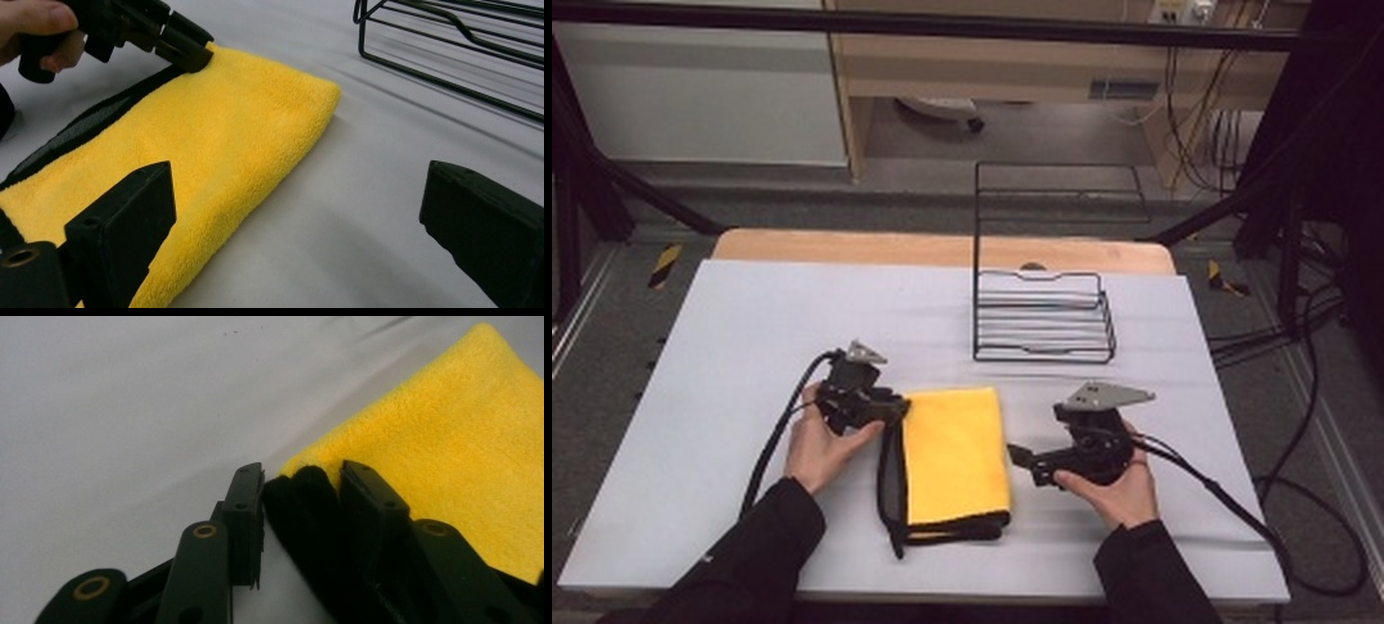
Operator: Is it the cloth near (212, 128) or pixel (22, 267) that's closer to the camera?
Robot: pixel (22, 267)
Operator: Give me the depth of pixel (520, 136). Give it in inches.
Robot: 6.3
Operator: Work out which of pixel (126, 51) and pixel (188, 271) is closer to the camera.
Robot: pixel (188, 271)
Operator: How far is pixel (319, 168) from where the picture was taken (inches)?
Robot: 6.7
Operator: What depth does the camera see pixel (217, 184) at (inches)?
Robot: 5.9
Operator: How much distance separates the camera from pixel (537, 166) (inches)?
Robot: 5.9
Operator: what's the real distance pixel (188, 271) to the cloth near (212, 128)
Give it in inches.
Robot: 3.6
